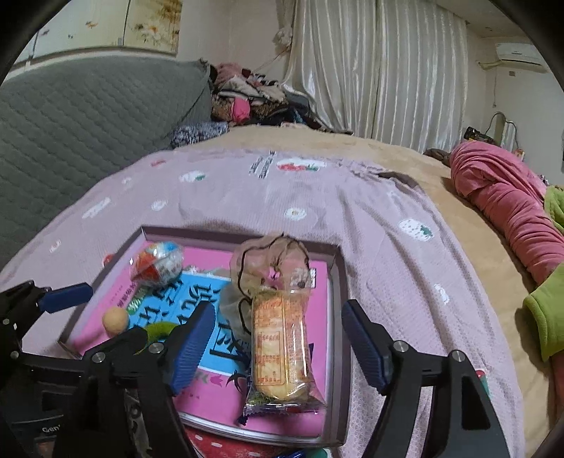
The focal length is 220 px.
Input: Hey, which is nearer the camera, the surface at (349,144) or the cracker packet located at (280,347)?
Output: cracker packet located at (280,347)
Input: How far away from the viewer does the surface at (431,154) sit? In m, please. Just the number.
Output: 1.178
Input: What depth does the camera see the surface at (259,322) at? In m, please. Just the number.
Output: 0.155
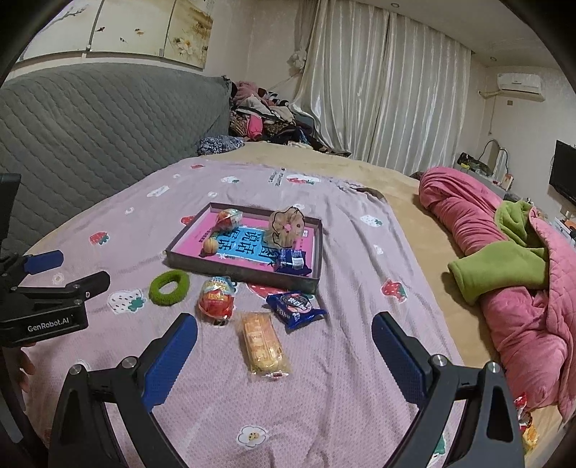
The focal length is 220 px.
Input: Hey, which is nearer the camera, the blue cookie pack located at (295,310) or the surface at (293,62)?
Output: blue cookie pack located at (295,310)
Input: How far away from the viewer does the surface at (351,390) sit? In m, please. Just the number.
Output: 0.239
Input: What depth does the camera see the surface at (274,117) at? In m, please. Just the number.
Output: 1.804
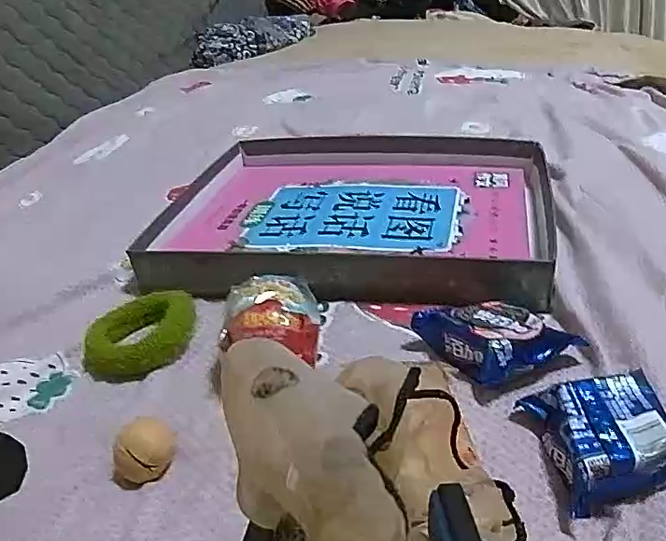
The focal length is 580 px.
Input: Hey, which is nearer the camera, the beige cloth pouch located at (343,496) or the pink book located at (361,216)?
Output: beige cloth pouch
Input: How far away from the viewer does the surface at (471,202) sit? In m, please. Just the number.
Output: 0.480
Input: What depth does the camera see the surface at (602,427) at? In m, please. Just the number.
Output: 0.218
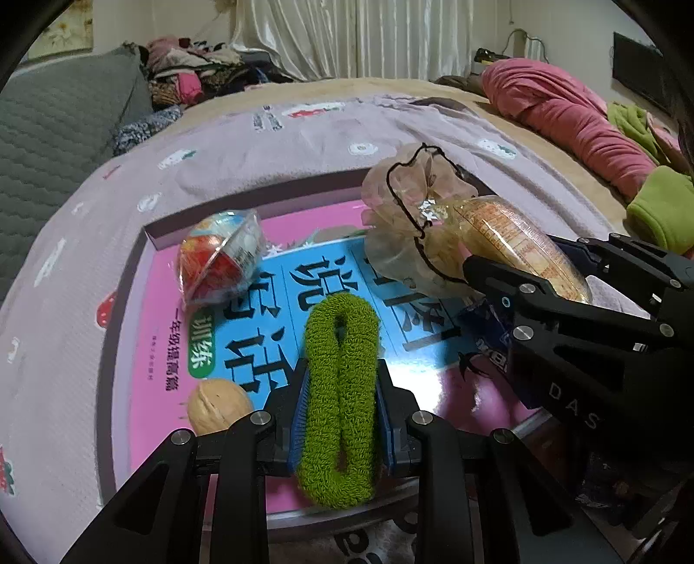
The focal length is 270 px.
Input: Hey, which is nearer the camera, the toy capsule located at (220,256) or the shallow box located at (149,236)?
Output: toy capsule
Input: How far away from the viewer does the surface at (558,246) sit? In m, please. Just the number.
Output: 0.108
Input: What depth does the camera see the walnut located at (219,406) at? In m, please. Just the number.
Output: 0.104
